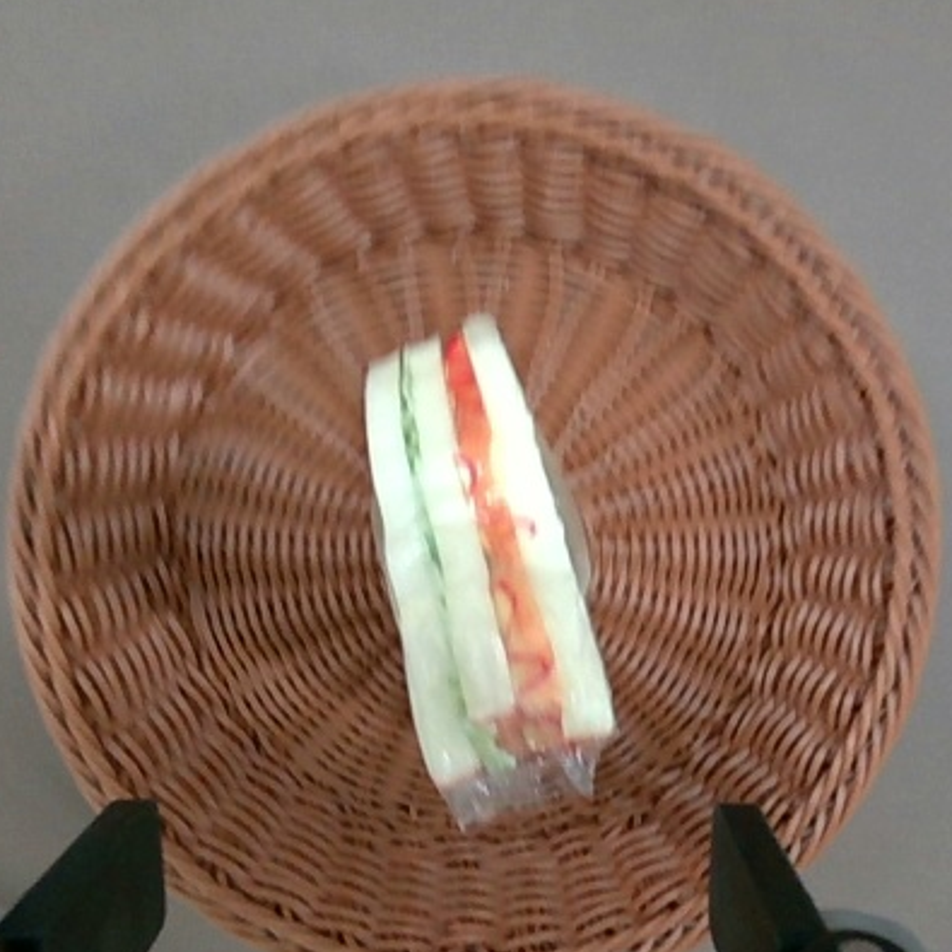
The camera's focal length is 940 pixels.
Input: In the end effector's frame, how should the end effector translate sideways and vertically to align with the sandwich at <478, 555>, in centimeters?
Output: right 0.4, up 3.1
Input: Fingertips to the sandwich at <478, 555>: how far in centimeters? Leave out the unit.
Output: 8.1
